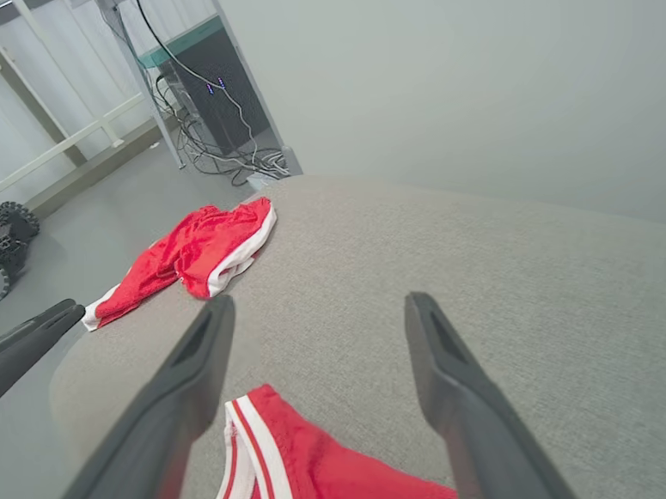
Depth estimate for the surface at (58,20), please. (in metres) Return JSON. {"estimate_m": 1.941}
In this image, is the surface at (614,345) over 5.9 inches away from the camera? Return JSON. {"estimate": true}
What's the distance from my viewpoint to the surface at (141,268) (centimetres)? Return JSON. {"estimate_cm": 57.8}
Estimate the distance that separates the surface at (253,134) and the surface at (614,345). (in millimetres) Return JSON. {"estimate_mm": 1680}
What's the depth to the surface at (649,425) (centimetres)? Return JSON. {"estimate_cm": 23.9}
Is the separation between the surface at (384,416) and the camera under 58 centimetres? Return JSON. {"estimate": true}
